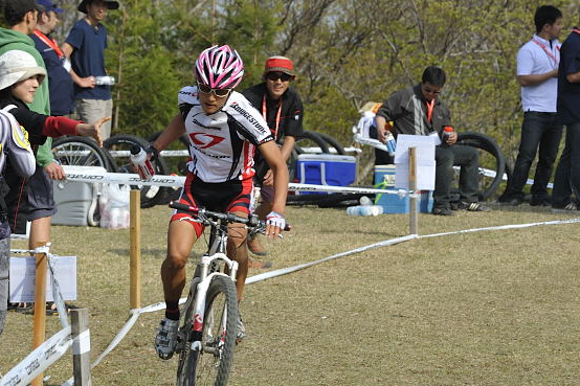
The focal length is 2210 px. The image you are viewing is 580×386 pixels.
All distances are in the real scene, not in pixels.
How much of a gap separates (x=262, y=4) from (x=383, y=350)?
3522 cm

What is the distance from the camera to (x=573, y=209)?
26.3 meters

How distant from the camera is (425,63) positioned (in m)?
49.4

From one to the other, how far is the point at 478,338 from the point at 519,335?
0.33 meters

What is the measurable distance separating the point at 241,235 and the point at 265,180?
25.9ft

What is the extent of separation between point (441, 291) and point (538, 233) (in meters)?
5.39

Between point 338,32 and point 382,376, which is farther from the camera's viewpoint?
point 338,32

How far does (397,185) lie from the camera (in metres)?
23.7

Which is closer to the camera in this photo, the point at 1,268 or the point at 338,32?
the point at 1,268

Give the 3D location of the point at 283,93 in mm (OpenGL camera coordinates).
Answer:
(-61, 898, -19950)

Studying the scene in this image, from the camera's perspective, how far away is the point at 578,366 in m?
13.1

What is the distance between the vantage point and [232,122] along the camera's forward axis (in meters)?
12.3

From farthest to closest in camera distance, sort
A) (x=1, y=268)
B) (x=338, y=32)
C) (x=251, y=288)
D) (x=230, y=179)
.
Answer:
(x=338, y=32) > (x=251, y=288) > (x=230, y=179) > (x=1, y=268)

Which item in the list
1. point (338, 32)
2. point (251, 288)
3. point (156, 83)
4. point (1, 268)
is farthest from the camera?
point (338, 32)

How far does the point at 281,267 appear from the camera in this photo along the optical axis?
2016 centimetres

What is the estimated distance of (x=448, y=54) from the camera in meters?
49.4

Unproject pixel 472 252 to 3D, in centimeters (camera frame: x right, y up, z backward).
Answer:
(175, -57, -2117)

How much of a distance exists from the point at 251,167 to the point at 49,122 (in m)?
1.70

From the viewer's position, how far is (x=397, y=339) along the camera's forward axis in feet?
47.9

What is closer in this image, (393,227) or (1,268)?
(1,268)

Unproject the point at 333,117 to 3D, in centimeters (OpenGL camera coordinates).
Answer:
(99, 172, -5045)

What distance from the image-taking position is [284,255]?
21285 mm

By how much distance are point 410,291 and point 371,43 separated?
33.3m
